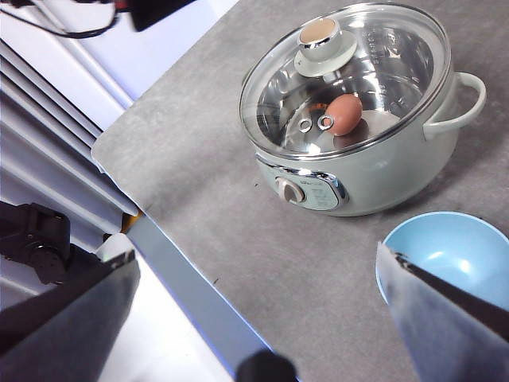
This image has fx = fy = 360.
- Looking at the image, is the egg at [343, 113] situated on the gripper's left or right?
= right
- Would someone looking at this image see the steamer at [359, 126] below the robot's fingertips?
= no
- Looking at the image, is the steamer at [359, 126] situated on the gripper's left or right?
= right
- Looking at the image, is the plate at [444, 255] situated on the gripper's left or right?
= right
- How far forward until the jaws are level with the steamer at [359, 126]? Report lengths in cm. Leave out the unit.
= 36.4
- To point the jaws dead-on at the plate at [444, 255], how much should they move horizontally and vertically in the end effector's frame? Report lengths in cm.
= right: 19.0, down: 12.5
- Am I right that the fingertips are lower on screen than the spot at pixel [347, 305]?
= no
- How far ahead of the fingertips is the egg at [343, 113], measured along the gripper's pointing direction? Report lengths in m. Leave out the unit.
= 0.326
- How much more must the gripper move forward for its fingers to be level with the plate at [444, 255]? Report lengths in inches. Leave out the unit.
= 8.1
